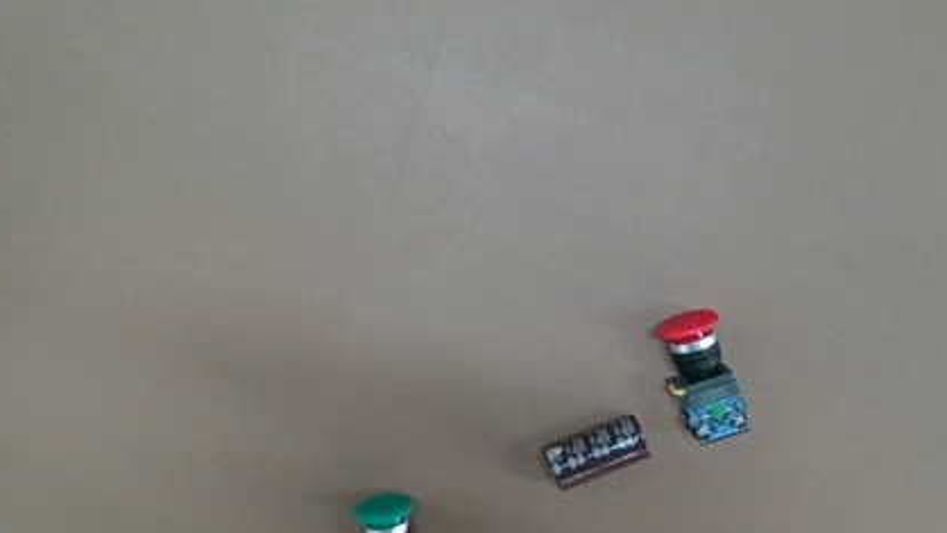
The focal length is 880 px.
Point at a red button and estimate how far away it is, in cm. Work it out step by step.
Pixel: (689, 325)
Edges: (658, 336), (719, 318)
Span in pixels = √((719 - 658)² + (336 - 318)²) = 64 px
Actual span ≈ 3.8 cm
Distance from the camera = focal length · actual span / span in pixels = 880 · 3.8 / 64 = 52.2 cm
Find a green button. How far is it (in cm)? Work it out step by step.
Pixel: (384, 511)
Edges: (358, 520), (416, 500)
Span in pixels = √((416 - 358)² + (520 - 500)²) = 61 px
Actual span ≈ 3.9 cm
Distance from the camera = focal length · actual span / span in pixels = 880 · 3.9 / 61 = 56.3 cm
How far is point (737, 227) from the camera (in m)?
0.554
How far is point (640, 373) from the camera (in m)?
0.567
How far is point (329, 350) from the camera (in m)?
0.571
